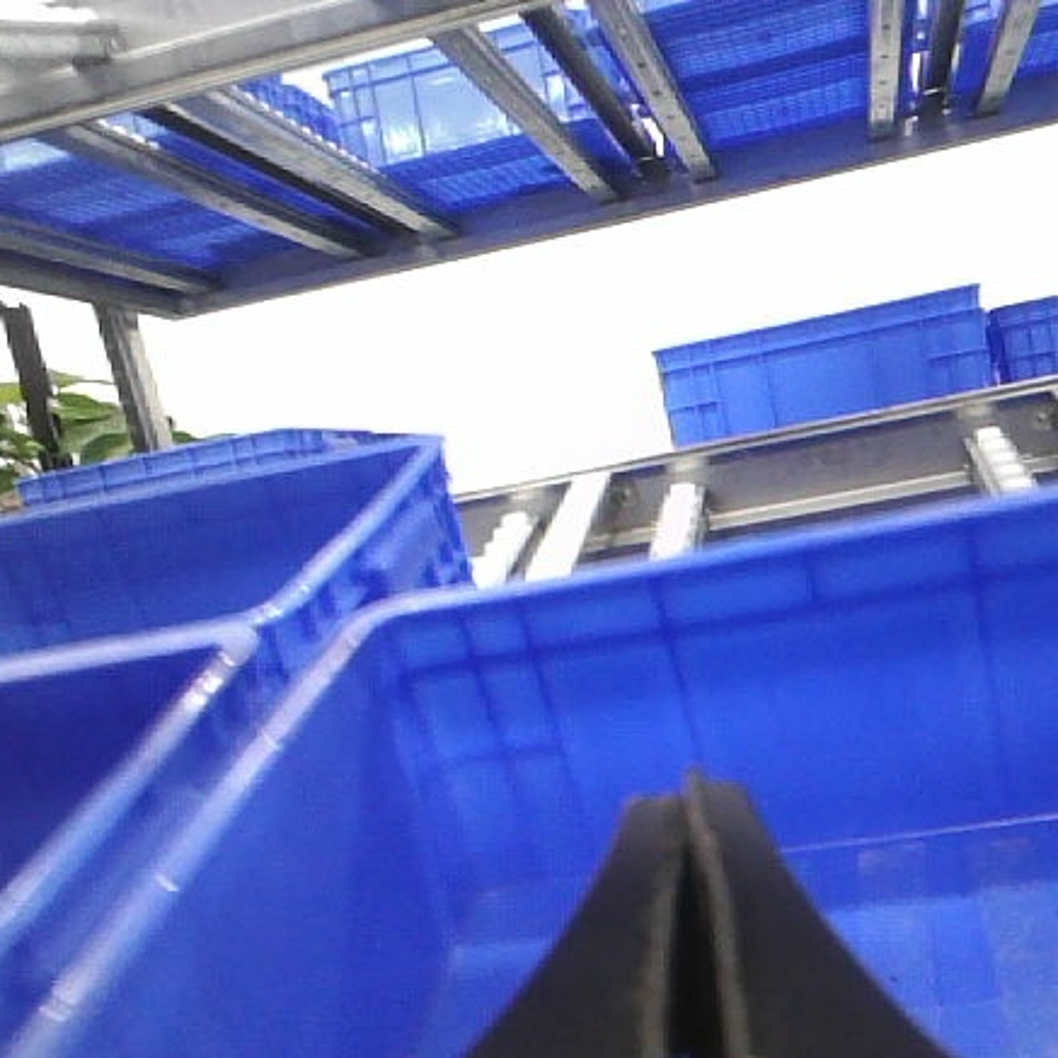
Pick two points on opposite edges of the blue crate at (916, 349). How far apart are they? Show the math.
Real size ≈ 39.4 cm
Opposite edges: (667, 400), (987, 333)
Size in pixels = sqrt((987 - 667)^2 + (400 - 333)^2) = 327 px
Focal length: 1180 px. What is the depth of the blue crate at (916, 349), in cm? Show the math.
Depth = focal length * real size / size in pixels = 1180 * 39.4 / 327 = 142.2 cm
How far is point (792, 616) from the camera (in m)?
0.519
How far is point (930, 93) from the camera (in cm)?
179.6
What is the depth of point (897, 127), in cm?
182.4
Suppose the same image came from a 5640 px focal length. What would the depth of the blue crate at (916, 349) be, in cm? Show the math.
Depth = focal length * real size / size in pixels = 5640 * 39.4 / 327 = 679.6 cm
